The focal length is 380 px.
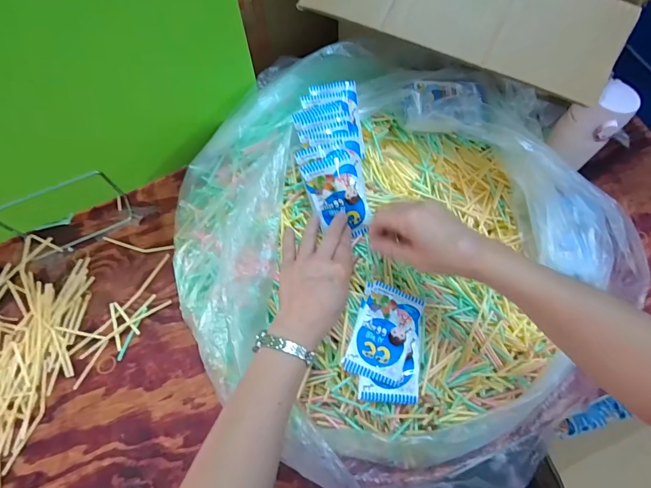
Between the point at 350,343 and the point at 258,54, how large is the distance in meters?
0.500

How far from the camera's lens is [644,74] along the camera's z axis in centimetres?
62.4

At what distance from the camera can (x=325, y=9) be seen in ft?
1.517

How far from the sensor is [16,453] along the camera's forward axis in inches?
18.98

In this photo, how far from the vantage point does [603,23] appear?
0.392 meters

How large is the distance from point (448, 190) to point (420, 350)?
23.3 cm

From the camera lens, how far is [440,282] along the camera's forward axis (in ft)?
1.619

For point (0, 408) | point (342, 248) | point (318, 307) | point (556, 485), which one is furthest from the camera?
point (556, 485)

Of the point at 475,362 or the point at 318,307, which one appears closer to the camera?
the point at 318,307

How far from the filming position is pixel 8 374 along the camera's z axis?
501mm

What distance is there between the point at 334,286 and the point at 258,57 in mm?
452

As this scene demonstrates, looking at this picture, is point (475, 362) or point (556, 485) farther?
point (556, 485)

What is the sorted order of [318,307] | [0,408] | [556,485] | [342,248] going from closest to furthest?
[318,307], [342,248], [0,408], [556,485]

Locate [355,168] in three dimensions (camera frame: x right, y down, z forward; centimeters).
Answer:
(4.0, -9.7, 47.1)

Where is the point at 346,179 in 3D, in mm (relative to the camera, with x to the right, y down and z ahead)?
(28, -81, 460)

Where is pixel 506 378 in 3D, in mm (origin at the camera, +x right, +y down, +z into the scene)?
(218, 159, 447)

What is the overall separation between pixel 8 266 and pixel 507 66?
70.7cm

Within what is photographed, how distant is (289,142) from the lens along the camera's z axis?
0.480 meters

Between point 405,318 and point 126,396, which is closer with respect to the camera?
point 405,318

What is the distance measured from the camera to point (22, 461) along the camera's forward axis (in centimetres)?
48.1

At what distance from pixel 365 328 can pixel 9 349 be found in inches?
17.69

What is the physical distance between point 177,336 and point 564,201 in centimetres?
53.2

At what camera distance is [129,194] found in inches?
23.73
